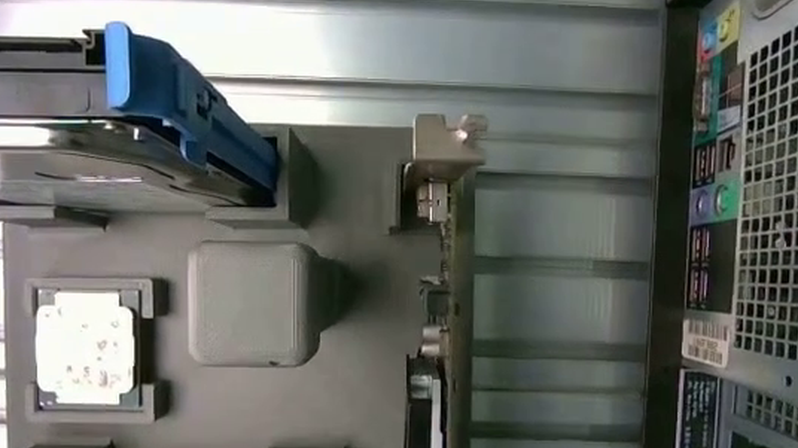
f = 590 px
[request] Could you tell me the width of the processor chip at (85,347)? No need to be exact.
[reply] 4 centimetres
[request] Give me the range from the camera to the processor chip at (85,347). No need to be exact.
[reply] 26 centimetres
